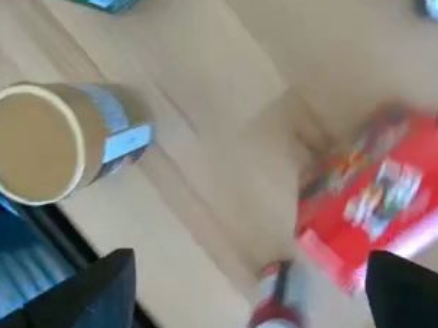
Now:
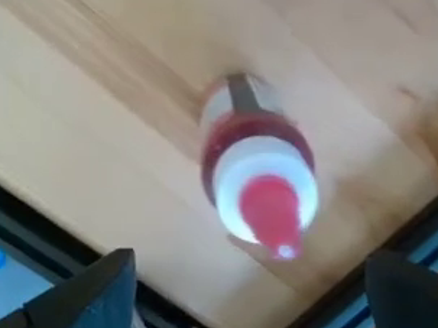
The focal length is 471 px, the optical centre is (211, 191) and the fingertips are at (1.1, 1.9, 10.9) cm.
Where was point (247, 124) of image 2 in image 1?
[276, 312]
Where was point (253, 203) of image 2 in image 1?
out of view
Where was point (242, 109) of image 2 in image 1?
[276, 298]
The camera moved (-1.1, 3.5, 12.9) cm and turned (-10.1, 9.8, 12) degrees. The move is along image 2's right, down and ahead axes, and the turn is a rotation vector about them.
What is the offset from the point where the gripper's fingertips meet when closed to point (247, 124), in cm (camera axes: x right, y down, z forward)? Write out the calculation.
Match in image 1: (276, 312)
Lens distortion: small
With the camera's turn undone = (276, 312) rotated by (10.1, -9.8, -12) degrees = (209, 219)
Disparity in y = 219 - 124 = 95 px
Pixels from centre = 219 - 191 = 28 px
Depth = (focal length × move down - pixels from centre × move ahead) / disparity = (471 × 3.5 - 28 × 12.9) / 95 = (1648.5 - 361.2) / 95 = 1287.3 / 95 = 13.6 cm
Right of the camera = (x - centre x) × depth / focal length = (247 - 211) × 13.6 / 471 = 1.0 cm
Down from the camera = (y - centre y) × depth / focal length = (124 - 191) × 13.6 / 471 = -1.9 cm
Offset = (right, down, depth) - fingertips = (1.0, -1.9, 13.6) - (1.1, 1.9, 10.9) = (-0.1, -3.8, 2.7) cm
Between the fingers? no
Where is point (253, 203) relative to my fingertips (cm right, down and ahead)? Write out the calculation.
Match in image 1: out of view, so can't triangulate
Depth ≈ 11.9 cm
Right of the camera = (x - centre x) × depth / focal length = (253 - 211) × 11.9 / 471 = 1.1 cm
Down from the camera = (y - centre y) × depth / focal length = (203 - 191) × 11.9 / 471 = 0.3 cm
Offset = (right, down, depth) - fingertips = (1.1, 0.3, 11.9) - (1.1, 1.9, 10.9) = (0.0, -1.6, 1.0) cm
Between the fingers? maybe
